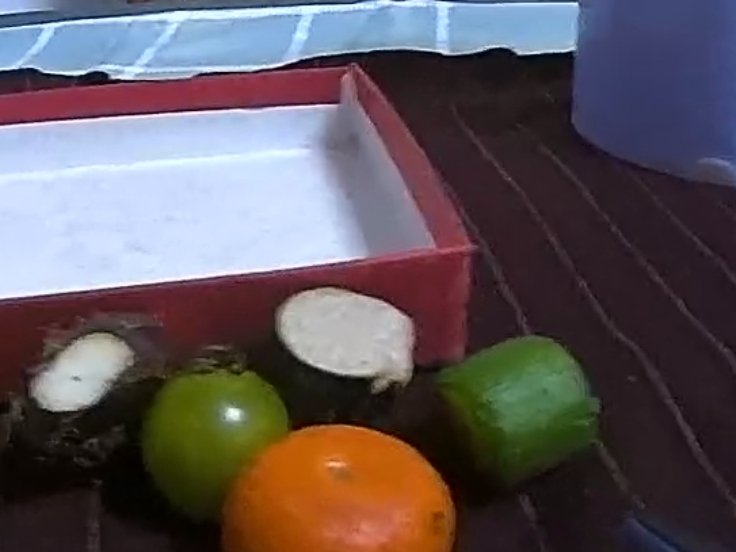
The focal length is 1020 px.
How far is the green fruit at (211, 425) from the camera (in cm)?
21.2
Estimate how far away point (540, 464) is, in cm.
20.8
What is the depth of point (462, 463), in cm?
22.5
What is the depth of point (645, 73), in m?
0.38
